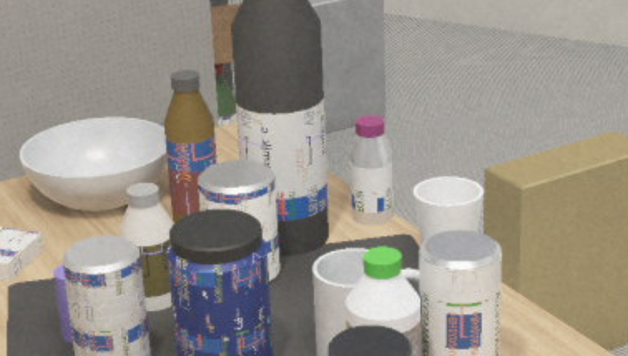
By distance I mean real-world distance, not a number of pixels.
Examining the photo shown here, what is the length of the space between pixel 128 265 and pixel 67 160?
47.3cm

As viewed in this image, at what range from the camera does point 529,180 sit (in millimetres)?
2631

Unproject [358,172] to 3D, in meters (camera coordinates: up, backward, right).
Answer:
(0.006, -1.410, 0.046)

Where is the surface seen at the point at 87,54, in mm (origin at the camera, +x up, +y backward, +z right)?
(158, -1702, -288)

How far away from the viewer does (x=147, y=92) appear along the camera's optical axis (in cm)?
176.5

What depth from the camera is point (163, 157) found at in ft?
4.825

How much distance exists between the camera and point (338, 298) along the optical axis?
114.0 cm

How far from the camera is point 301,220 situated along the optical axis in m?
1.361

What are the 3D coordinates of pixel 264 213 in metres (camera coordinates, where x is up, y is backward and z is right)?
(-0.034, -1.286, -0.047)

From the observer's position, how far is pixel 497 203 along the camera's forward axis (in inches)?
105.79

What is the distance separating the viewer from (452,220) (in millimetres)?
1282

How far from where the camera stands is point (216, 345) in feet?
3.695

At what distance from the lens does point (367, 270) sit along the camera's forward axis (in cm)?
107.0
